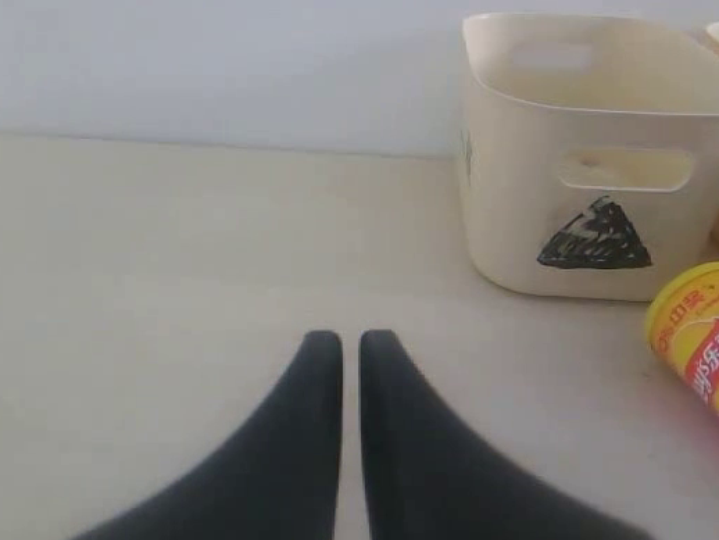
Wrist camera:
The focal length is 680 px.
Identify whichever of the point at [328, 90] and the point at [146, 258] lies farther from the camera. Comparing the point at [146, 258] and the point at [328, 90], the more distant object is the point at [328, 90].
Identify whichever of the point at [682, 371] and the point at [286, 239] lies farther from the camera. Comparing the point at [286, 239] and the point at [682, 371], the more distant object is the point at [286, 239].
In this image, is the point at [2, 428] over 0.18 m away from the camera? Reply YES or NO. YES
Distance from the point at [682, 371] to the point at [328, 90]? The segment joining the point at [328, 90] and the point at [682, 371] has a length of 0.412 m.
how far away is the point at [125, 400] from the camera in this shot The point at [125, 400] is at a depth of 0.398 m.
